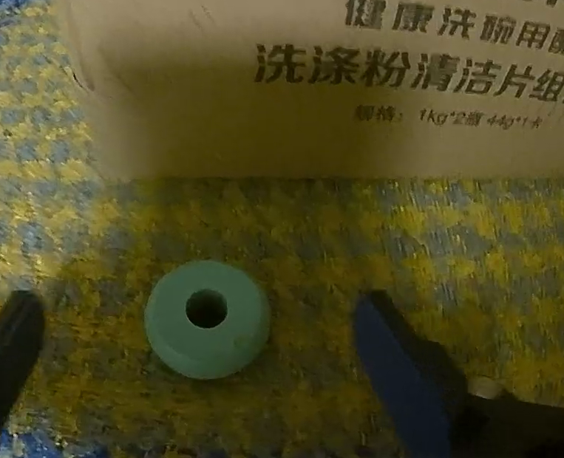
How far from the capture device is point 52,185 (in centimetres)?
15.4

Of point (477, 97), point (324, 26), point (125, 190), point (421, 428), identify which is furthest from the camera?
point (125, 190)

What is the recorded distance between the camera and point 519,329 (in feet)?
0.462

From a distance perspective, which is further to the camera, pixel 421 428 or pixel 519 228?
pixel 519 228

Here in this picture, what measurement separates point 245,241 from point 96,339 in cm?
5.8

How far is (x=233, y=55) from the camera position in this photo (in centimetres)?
11.2

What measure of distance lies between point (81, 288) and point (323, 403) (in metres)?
0.082

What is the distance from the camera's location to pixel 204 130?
0.136 m

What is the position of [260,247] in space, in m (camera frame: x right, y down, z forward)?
(-0.007, 0.006, 0.151)

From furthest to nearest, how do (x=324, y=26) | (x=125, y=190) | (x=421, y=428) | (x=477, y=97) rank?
(x=125, y=190), (x=477, y=97), (x=324, y=26), (x=421, y=428)

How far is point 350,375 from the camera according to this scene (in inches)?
5.10

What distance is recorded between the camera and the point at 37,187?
0.503 ft

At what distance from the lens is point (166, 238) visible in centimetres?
14.9

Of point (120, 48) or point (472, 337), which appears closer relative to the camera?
point (120, 48)

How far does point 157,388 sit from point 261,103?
3.44 inches

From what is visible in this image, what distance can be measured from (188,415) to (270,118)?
0.089 m

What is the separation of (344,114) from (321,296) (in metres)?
0.056

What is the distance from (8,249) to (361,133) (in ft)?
0.414

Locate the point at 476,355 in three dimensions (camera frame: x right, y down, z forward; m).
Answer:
(0.064, 0.042, 0.135)

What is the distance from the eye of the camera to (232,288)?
4.94 inches

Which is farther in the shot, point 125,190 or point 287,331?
point 125,190

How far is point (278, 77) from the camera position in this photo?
0.393 feet

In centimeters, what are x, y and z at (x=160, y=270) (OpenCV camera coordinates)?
(-3.8, 1.4, 14.1)
